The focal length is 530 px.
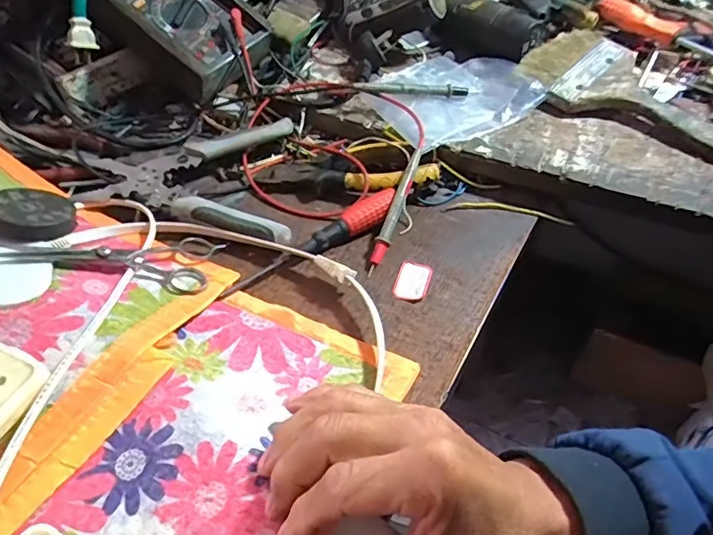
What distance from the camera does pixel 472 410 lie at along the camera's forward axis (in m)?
1.175

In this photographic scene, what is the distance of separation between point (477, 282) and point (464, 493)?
0.205 meters

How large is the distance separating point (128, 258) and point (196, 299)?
0.060 metres

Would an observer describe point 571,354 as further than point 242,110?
Yes

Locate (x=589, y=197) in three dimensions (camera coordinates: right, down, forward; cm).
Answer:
(19.3, -5.8, 43.4)

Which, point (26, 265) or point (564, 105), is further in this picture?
point (564, 105)

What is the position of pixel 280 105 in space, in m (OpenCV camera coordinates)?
(-0.075, -0.161, 0.523)

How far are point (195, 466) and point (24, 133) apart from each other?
0.404m

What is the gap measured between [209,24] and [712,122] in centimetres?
48.8

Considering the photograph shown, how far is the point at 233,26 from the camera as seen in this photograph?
0.530 meters

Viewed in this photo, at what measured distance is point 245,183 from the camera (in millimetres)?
481

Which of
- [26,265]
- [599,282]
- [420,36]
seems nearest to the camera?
[26,265]

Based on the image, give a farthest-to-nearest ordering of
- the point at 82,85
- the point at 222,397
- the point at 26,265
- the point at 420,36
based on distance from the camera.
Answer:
1. the point at 420,36
2. the point at 82,85
3. the point at 26,265
4. the point at 222,397

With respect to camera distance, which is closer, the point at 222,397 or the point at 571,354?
the point at 222,397

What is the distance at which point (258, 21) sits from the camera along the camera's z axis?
544 millimetres

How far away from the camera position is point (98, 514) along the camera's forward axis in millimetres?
273

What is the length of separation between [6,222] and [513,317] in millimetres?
1168

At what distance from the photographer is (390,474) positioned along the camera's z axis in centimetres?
22.4

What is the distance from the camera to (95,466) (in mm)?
287

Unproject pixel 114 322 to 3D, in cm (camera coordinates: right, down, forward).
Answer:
(-15.5, 3.5, 33.9)

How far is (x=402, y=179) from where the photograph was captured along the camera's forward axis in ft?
1.437

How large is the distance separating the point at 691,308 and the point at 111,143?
4.059 feet

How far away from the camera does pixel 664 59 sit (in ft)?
1.804
